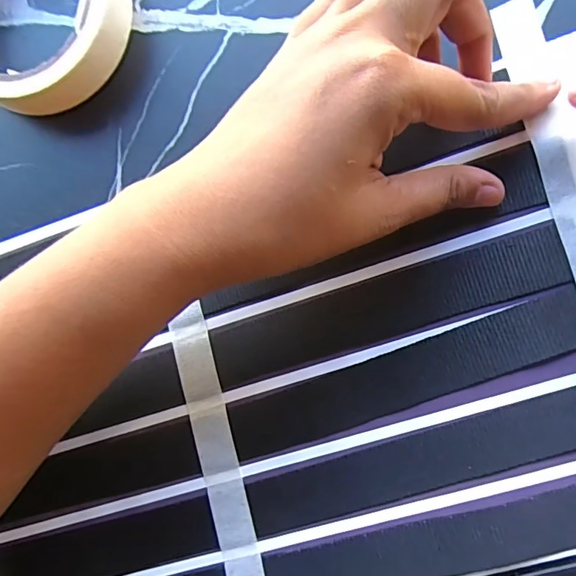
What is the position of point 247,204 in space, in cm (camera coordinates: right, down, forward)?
(-1.1, -2.6, 15.8)

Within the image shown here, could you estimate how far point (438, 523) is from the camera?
186 millimetres

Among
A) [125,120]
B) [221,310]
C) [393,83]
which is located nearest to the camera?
[393,83]

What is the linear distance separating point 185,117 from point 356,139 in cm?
11.9

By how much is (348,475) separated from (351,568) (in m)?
0.042

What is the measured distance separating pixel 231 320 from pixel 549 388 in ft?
0.476

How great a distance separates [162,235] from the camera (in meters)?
0.161

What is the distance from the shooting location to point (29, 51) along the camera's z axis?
0.286 meters

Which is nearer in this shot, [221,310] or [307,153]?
[307,153]

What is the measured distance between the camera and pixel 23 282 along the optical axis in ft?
0.569

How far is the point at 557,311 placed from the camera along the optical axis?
0.598 feet

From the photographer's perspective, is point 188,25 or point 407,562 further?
point 188,25

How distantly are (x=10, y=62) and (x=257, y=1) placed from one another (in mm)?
138

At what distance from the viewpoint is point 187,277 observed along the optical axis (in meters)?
0.164

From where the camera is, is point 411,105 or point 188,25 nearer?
point 411,105

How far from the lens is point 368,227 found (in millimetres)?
171

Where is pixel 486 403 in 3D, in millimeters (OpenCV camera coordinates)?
(87, 50, 187)

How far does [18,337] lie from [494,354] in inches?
7.00

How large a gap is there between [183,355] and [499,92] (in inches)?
6.90

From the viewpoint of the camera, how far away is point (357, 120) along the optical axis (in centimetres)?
14.9

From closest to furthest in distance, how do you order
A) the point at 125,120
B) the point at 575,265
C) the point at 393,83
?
the point at 393,83 < the point at 575,265 < the point at 125,120

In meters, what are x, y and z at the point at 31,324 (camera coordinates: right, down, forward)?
(-0.081, 0.014, 0.167)

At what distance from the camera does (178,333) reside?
0.231 m
